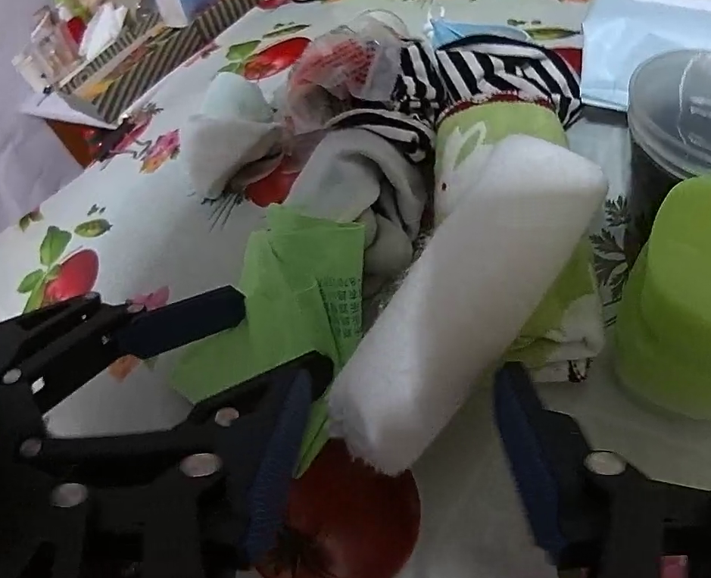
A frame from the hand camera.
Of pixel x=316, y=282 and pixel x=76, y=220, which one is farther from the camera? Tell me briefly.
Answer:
Pixel x=76, y=220 lies farther out.
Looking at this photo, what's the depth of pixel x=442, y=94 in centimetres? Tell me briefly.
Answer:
Pixel x=442, y=94 sits about 19.4 centimeters away.
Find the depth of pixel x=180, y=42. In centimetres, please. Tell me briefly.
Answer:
I'd estimate 45.0 centimeters.
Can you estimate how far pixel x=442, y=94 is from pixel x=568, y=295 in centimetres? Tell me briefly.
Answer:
I get 11.4 centimeters.
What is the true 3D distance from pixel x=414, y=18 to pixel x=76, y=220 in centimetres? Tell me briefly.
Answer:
That's roughly 32.3 centimeters.
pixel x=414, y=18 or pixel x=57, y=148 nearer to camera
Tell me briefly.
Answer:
pixel x=414, y=18
